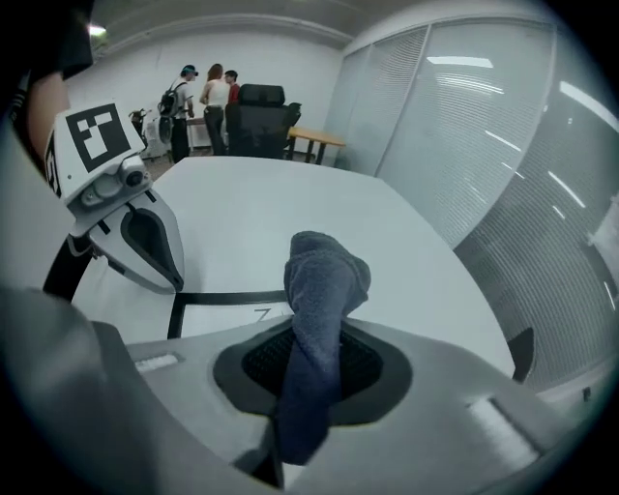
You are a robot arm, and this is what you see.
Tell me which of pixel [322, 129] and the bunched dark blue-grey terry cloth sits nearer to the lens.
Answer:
the bunched dark blue-grey terry cloth
